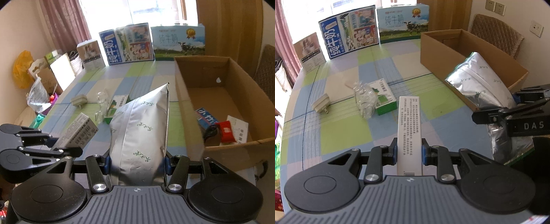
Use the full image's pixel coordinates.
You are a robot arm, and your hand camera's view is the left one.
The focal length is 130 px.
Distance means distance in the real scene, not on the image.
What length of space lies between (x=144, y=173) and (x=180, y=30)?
631 millimetres

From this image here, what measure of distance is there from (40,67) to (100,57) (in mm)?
1136

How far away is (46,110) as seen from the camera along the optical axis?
967 mm

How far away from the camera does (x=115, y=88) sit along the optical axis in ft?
1.759

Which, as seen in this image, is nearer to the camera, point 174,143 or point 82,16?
point 174,143

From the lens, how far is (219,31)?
501 millimetres

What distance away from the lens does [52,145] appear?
0.646 ft

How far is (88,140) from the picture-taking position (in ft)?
0.759

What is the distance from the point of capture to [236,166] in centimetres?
19.1

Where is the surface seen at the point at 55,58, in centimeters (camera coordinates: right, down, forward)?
(-96.2, -72.2, 118.1)

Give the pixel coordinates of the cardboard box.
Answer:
(187,103)

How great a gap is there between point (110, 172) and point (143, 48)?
66.1 centimetres

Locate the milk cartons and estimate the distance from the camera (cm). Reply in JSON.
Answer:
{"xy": [127, 45], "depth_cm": 60.6}

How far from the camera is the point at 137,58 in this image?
0.660 metres

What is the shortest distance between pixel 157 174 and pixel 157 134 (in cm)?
3.5

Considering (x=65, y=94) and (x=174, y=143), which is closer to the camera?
(x=174, y=143)

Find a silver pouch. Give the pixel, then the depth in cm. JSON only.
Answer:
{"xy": [141, 131], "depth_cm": 11.4}

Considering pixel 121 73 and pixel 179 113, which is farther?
pixel 121 73

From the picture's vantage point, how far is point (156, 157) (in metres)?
0.102

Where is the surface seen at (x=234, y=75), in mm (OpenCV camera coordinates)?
(323, -143, 318)
